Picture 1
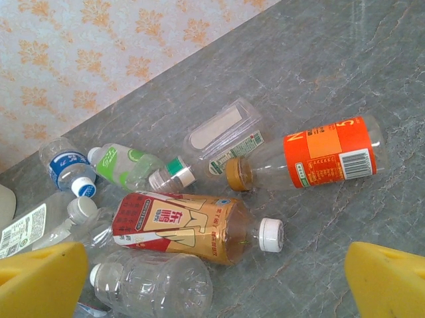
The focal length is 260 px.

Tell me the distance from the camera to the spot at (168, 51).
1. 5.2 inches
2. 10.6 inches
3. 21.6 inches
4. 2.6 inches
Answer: 3
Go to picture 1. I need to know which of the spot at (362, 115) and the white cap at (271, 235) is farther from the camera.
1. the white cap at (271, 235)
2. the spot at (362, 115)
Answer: 2
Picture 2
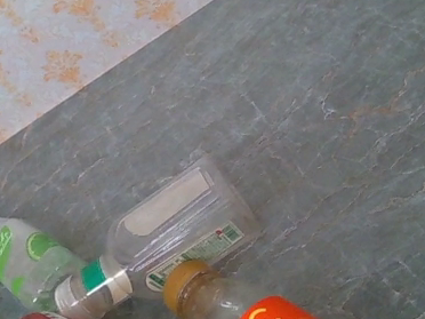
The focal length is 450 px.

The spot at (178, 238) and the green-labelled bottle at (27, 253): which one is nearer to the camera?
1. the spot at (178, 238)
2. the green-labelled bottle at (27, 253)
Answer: 1
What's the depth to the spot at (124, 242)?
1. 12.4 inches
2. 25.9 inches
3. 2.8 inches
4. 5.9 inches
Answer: 1
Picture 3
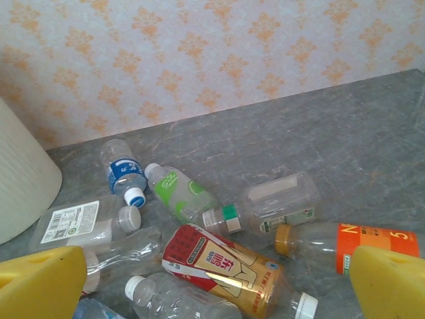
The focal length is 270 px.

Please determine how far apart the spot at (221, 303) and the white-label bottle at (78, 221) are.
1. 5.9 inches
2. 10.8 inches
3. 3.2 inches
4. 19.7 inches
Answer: 2
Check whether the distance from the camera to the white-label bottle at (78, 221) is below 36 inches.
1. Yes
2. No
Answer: 1
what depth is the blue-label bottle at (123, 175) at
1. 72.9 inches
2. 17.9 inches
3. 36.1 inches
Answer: 2
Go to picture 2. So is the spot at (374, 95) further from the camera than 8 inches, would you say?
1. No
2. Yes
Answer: 2
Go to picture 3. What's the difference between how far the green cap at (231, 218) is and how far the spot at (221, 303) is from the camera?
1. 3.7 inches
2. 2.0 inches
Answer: 1
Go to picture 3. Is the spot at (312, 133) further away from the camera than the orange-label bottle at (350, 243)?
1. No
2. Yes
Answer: 2
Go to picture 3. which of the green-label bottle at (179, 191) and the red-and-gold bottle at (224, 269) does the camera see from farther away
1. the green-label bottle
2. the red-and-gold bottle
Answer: 1
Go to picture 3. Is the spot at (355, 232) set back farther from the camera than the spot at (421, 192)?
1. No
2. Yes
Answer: 1
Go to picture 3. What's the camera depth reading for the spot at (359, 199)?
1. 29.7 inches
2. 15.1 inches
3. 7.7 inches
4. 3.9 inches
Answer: 2
